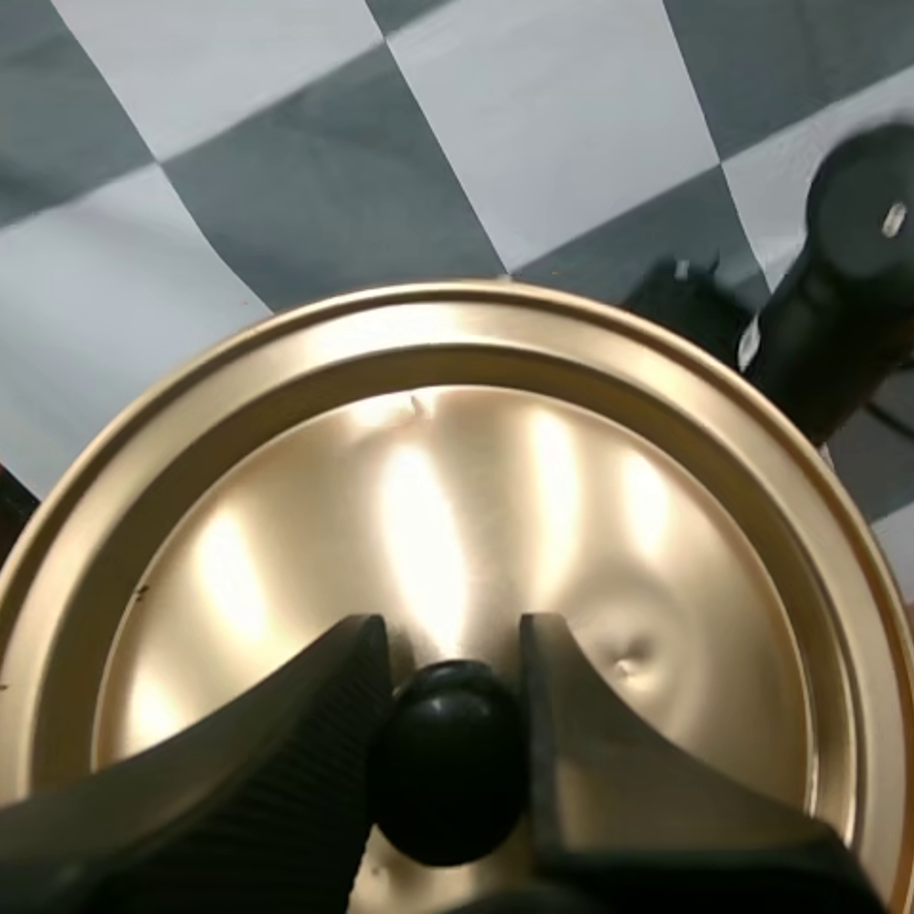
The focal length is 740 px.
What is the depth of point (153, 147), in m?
0.45
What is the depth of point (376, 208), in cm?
48.1
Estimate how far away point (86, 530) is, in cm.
13.6
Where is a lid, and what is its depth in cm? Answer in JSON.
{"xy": [452, 457], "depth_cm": 15.0}
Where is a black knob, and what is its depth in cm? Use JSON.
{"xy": [448, 756], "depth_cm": 11.0}
